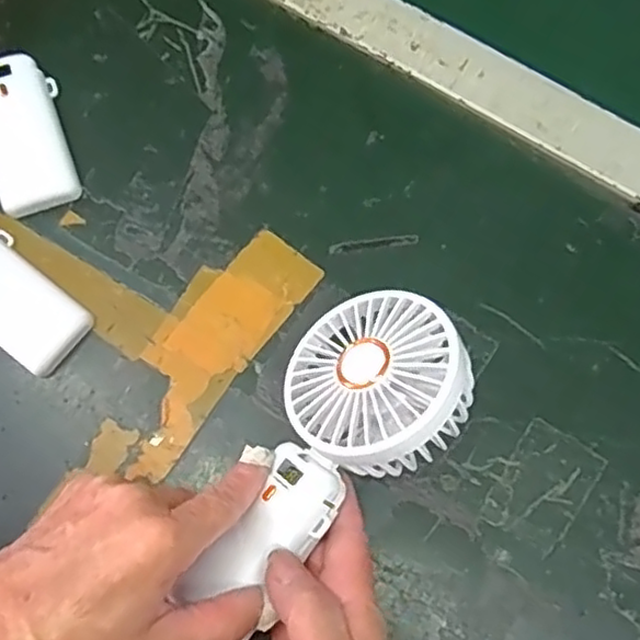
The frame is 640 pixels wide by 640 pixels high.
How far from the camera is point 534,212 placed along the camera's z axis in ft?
1.347

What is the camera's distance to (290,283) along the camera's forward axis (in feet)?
1.297

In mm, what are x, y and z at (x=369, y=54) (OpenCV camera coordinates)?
(30, -160, 430)

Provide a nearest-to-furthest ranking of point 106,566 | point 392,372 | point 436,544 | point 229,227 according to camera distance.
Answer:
1. point 106,566
2. point 392,372
3. point 436,544
4. point 229,227

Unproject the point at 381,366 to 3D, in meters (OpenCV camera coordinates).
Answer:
(0.029, 0.022, 0.324)

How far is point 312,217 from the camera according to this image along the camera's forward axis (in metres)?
0.407

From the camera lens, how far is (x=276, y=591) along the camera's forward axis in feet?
0.922

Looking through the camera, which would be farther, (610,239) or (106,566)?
(610,239)

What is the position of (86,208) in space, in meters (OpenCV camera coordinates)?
(-0.134, -0.064, 0.401)

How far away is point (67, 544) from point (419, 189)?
0.268 metres

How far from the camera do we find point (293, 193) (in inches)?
16.13

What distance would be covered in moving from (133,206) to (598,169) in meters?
0.270

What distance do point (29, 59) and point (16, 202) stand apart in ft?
0.289

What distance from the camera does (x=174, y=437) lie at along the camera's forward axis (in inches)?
14.59

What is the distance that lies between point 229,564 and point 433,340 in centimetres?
13.8

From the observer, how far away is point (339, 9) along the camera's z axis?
16.98 inches

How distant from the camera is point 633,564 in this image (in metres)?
0.364

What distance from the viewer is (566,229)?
41.0 cm

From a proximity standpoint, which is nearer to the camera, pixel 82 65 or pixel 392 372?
pixel 392 372

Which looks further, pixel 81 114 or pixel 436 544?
pixel 81 114

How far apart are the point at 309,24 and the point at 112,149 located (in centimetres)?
14.2

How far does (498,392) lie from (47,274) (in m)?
0.258

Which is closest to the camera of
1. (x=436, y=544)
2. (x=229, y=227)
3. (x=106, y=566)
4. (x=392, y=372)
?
(x=106, y=566)
